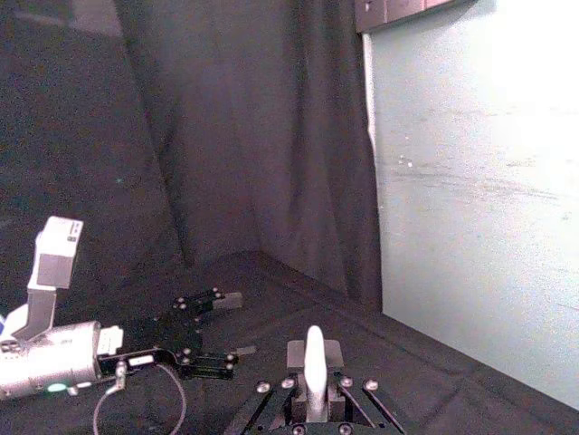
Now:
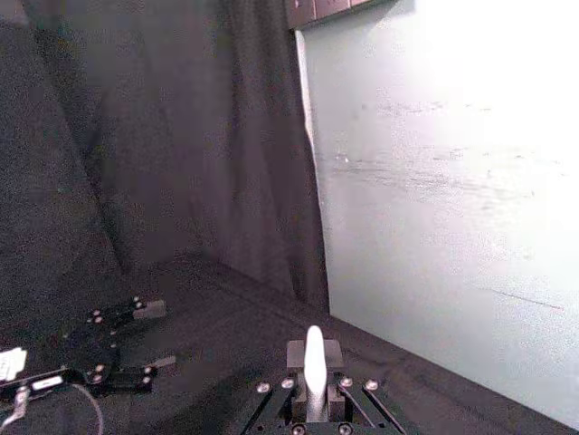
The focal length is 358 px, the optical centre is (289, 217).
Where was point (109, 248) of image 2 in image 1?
[176, 241]
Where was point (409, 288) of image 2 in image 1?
[471, 298]
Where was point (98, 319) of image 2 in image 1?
[182, 306]
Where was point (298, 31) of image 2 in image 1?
[366, 34]
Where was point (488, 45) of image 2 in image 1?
out of view
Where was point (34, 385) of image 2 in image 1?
[130, 361]
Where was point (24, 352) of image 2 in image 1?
[121, 331]
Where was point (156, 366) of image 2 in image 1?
[237, 354]
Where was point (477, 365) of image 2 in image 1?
[545, 384]
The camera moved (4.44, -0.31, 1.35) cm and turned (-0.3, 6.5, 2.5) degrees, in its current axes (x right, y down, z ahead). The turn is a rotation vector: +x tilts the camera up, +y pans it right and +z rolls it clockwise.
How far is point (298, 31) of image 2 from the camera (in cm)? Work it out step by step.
Match in image 1: (366, 34)
Lens distortion: small
Without the rotation = (366, 34) rotated by (0.3, -6.5, -2.5) degrees = (317, 32)
Parallax in x = 317 − 298 = 19 px
Pixels from centre = 317 − 289 = 28 px
Depth = (focal length × move right − pixels from centre × move ahead) / parallax = (358 × 4.44 − 28 × 1.35) / 19 = (1589.52 − 37.8) / 19 = 1551.72 / 19 = 81.7 cm
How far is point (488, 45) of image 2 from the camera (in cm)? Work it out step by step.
Match in image 1: out of view, so can't triangulate
Depth ≈ 55.5 cm
